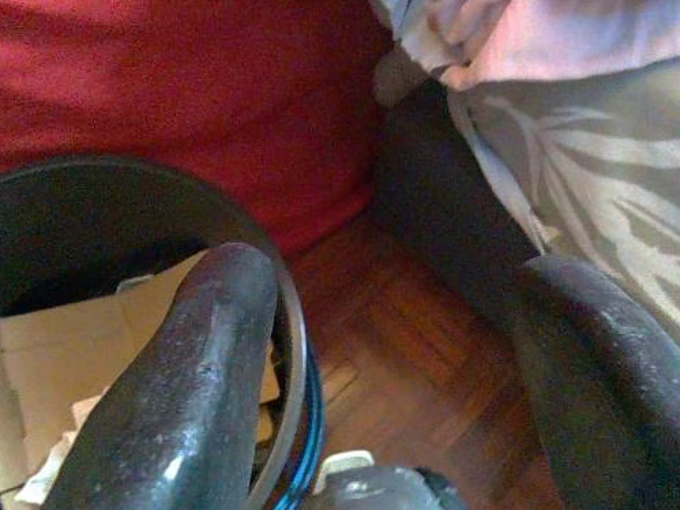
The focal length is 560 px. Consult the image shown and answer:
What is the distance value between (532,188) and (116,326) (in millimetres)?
365

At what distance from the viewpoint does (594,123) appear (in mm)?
329

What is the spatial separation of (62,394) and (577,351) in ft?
1.562

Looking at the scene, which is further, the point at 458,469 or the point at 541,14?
the point at 458,469

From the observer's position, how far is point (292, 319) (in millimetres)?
345

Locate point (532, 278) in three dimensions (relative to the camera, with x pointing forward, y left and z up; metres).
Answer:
(0.092, -0.033, -0.004)

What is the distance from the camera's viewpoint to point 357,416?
0.599m

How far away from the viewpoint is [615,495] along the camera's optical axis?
66 millimetres

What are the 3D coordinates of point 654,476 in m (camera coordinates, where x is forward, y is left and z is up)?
(0.059, -0.034, -0.024)

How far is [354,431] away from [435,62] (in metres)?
0.397

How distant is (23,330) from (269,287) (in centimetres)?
44.6

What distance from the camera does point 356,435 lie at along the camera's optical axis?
0.592 metres

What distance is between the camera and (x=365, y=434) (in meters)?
0.592

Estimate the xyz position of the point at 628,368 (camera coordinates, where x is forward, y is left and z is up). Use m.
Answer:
(0.065, -0.035, -0.014)

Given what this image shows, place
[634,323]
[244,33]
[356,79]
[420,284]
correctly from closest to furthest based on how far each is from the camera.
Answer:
[634,323]
[244,33]
[356,79]
[420,284]

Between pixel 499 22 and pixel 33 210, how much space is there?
343 mm

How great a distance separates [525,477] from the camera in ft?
1.901

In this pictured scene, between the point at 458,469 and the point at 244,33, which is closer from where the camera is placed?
the point at 244,33

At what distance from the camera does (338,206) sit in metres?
0.651

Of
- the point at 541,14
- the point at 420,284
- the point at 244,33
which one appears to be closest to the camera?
the point at 541,14

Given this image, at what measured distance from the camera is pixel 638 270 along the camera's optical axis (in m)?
0.368

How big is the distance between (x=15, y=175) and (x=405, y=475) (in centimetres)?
32.3

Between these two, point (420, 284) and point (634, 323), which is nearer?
point (634, 323)
